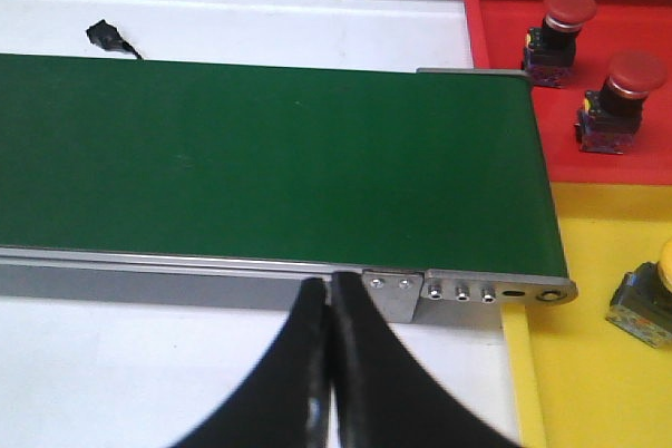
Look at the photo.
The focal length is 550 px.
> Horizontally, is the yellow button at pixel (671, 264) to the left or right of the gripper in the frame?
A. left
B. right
B. right
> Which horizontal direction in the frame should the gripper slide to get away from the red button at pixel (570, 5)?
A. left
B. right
A. left
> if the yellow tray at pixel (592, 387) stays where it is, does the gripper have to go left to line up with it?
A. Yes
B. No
B. No
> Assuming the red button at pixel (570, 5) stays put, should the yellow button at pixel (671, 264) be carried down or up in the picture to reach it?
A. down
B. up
B. up
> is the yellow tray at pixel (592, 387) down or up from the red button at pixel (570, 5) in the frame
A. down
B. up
A. down
